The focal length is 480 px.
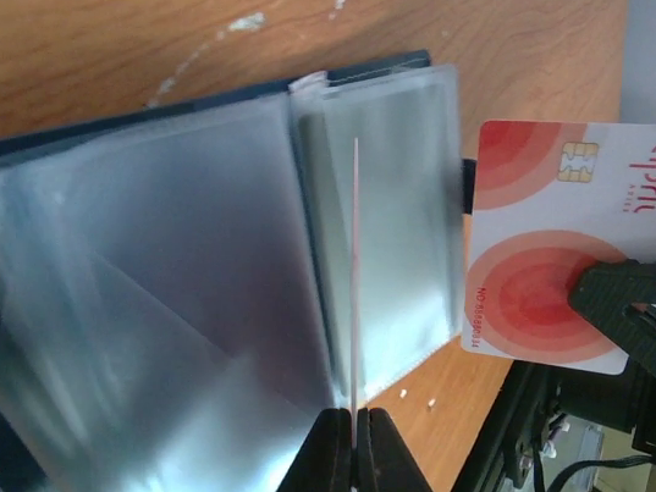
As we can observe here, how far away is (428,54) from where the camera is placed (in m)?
0.172

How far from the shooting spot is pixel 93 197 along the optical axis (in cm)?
7.3

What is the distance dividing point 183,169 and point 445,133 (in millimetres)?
87

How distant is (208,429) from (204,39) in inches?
3.18

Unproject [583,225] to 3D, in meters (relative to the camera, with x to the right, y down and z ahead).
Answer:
(0.073, -0.006, 0.134)

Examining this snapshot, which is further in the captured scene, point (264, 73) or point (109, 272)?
point (264, 73)

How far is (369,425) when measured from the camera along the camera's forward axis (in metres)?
0.083

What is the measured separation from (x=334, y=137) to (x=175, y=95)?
3.8 centimetres

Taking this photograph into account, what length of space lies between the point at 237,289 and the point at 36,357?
3.8 cm

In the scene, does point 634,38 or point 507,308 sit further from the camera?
point 634,38

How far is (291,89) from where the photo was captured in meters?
0.114

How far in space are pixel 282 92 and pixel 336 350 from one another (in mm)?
70

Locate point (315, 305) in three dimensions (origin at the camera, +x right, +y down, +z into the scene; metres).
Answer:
(-0.003, 0.016, 0.124)

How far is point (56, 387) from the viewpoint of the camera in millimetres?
73

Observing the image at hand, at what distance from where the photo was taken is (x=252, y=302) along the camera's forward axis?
0.339 feet

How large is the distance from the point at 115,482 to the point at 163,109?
7.0 cm

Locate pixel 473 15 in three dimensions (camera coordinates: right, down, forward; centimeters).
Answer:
(6.0, -9.5, 19.6)

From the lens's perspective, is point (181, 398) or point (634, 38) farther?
point (634, 38)

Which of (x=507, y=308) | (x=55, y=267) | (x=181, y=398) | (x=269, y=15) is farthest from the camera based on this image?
(x=507, y=308)

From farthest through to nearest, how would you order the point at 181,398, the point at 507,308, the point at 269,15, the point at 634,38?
1. the point at 634,38
2. the point at 507,308
3. the point at 269,15
4. the point at 181,398

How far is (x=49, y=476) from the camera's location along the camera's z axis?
8.0 cm

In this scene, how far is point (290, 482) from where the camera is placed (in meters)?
0.064

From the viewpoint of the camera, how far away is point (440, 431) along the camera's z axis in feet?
0.776
